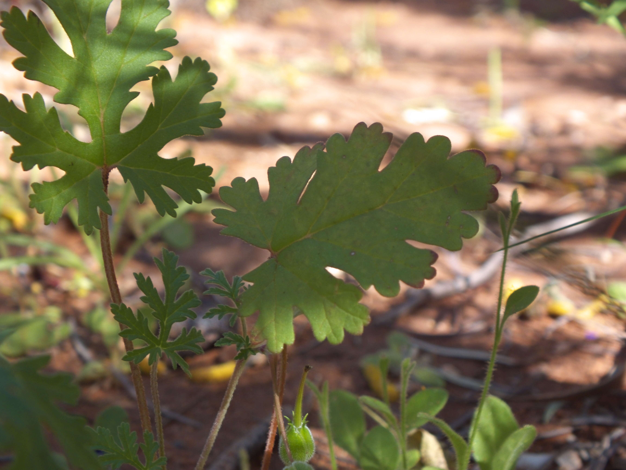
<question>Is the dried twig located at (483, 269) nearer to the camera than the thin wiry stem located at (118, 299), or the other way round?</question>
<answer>The thin wiry stem, I think.</answer>
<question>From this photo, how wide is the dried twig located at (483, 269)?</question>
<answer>Approximately 0.5cm.</answer>
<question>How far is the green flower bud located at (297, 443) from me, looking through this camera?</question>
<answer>Close to 11.4cm.</answer>
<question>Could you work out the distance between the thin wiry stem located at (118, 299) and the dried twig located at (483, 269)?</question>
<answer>It's about 15.9cm.</answer>
